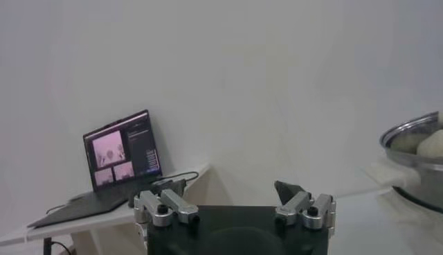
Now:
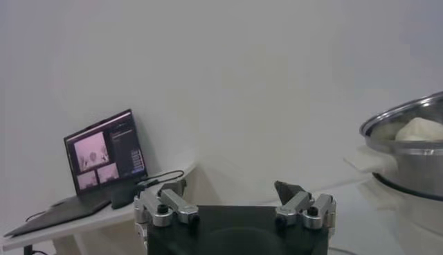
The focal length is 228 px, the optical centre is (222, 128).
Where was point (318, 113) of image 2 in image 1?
[335, 120]
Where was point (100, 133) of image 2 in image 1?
[117, 132]
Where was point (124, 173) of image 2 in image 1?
[139, 172]
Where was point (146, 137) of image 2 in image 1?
[161, 137]
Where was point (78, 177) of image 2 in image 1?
[95, 173]
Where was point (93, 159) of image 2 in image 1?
[110, 156]
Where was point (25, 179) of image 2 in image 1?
[46, 173]
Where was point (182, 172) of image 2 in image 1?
[196, 174]
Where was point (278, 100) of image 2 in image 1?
[294, 105]
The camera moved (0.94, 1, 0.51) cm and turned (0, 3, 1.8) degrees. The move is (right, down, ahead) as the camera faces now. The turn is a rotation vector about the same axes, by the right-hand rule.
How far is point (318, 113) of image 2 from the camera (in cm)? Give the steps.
Same point in image 1: (335, 120)
Lens distortion: small
Without the rotation = (335, 120) rotated by (0, -3, -1.8) degrees = (320, 117)
Parallax in y = 117 − 113 = 4 px, too small to triangulate
Estimated depth ≈ 67.1 cm
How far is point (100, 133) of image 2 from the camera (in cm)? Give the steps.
Same point in image 1: (117, 132)
Lens distortion: small
Without the rotation = (117, 132) rotated by (0, -3, -1.8) degrees = (102, 136)
Parallax in y = 136 − 133 = 3 px, too small to triangulate
Estimated depth ≈ 89.8 cm
